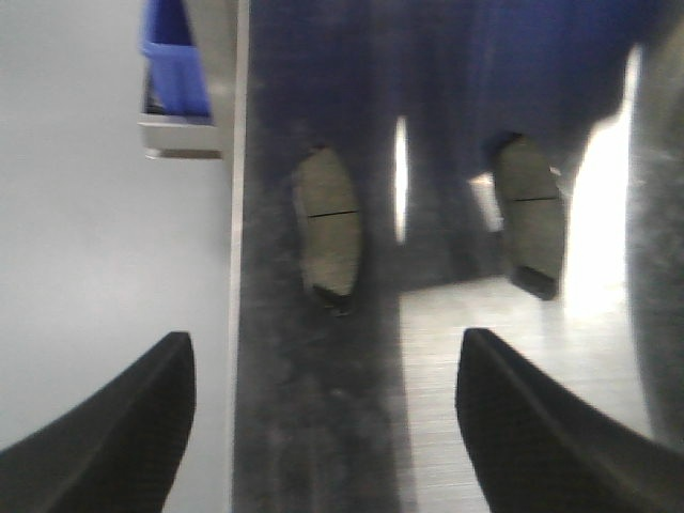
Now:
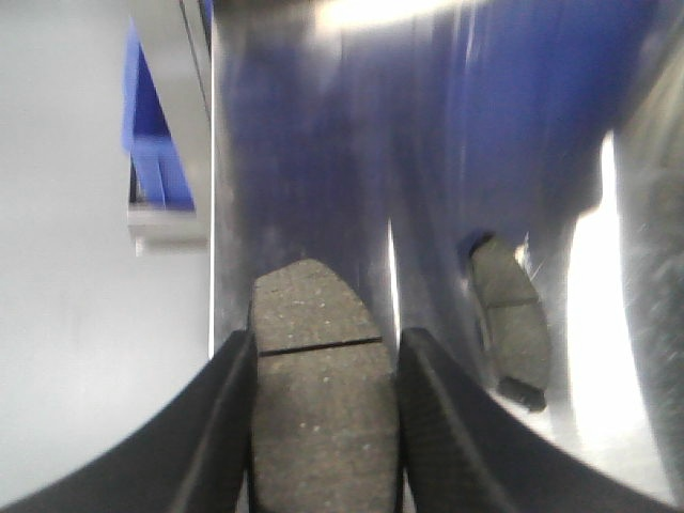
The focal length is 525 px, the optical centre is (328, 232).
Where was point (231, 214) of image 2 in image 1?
[258, 105]
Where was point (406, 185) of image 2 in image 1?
[434, 83]
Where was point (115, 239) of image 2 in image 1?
[126, 155]
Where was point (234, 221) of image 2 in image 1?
[262, 112]
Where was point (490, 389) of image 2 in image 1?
[506, 277]
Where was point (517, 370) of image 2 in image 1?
[533, 259]
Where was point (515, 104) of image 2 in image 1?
[548, 6]
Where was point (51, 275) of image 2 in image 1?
[64, 187]
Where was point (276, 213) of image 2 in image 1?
[303, 105]
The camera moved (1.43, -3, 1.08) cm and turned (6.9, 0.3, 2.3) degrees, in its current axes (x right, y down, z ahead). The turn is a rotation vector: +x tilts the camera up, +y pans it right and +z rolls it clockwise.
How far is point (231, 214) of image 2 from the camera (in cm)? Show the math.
In image 1: (258, 105)
Lens distortion: small
With the camera's turn undone = (258, 105) rotated by (-6.9, -0.3, -2.3) degrees = (253, 173)
Parallax in y = 173 − 214 = -41 px
Pixels from centre = 173 − 232 = -59 px
Depth = (focal length × move down − pixels from centre × move ahead) ÷ parallax = (525 × (-3) − (-59) × 1.08) ÷ (-41) = (-1575 − (-63.72)) ÷ (-41) = -1511.28 ÷ (-41) = 36.9 cm
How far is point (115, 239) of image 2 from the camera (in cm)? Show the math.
In image 1: (126, 155)
Lens distortion: small
With the camera's turn undone = (126, 155) rotated by (-6.9, -0.3, -2.3) degrees = (123, 227)
Parallax in y = 227 − 239 = -12 px
Pixels from centre = 227 − 232 = -5 px
Depth = (focal length × move down − pixels from centre × move ahead) ÷ parallax = (525 × (-3) − (-5) × 1.08) ÷ (-12) = (-1575 − (-5.4)) ÷ (-12) = -1569.6 ÷ (-12) = 130.8 cm
